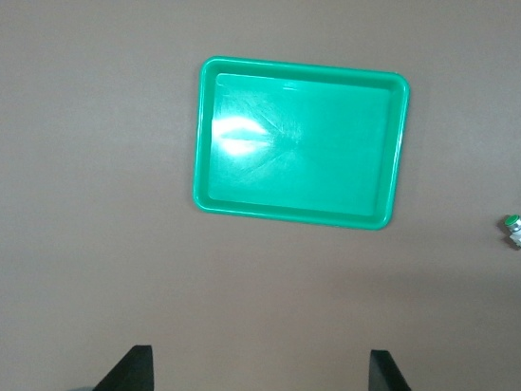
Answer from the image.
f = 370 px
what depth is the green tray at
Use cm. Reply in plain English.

That's 62.7 cm.

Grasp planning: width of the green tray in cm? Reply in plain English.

Looks like 33.7 cm.

